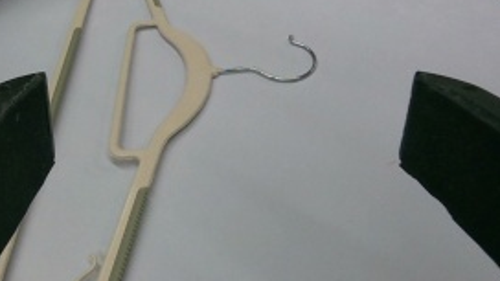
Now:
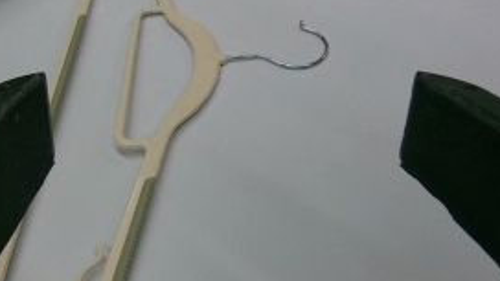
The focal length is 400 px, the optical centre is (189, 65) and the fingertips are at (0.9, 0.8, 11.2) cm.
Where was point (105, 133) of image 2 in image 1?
[100, 144]
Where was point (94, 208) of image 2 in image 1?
[89, 217]
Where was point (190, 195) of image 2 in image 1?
[182, 204]
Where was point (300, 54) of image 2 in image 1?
[289, 67]
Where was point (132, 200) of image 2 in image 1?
[126, 209]
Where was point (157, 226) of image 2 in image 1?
[150, 235]
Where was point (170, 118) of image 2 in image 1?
[163, 129]
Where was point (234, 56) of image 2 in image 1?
[226, 68]
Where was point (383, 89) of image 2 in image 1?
[370, 100]
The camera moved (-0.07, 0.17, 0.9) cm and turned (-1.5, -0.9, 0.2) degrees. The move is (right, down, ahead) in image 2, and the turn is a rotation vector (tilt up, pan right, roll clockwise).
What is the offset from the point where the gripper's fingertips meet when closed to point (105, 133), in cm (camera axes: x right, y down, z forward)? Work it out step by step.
Match in image 1: (100, 144)
Lens distortion: small
Corrected for the turn = (100, 144) rotated by (1.5, 0.9, -0.2) degrees = (107, 133)
Disparity in x = 107 - 105 = 2 px, too small to triangulate
Estimated depth ≈ 26.5 cm
Right of the camera = (x - centre x) * depth / focal length = (105 - 189) * 26.5 / 400 = -5.6 cm
Down from the camera = (y - centre y) * depth / focal length = (133 - 65) * 26.5 / 400 = 4.5 cm
From the fingertips = (right, down, depth) - fingertips = (-5.6, 4.5, 26.5) - (0.9, 0.8, 11.2) = (-6.5, 3.7, 15.3) cm
Between the fingers? no
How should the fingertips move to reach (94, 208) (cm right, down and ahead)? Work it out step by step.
Match in image 1: (89, 217)
Lens distortion: small
Corrected for the turn = (89, 217) rotated by (1.5, 0.9, -0.2) degrees = (97, 205)
Disparity in x = 97 - 94 = 3 px, too small to triangulate
Estimated depth ≈ 22.5 cm
Right of the camera = (x - centre x) * depth / focal length = (94 - 189) * 22.5 / 400 = -5.3 cm
Down from the camera = (y - centre y) * depth / focal length = (208 - 65) * 22.5 / 400 = 8.0 cm
From the fingertips = (right, down, depth) - fingertips = (-5.3, 8.0, 22.5) - (0.9, 0.8, 11.2) = (-6.2, 7.2, 11.3) cm
Between the fingers? no
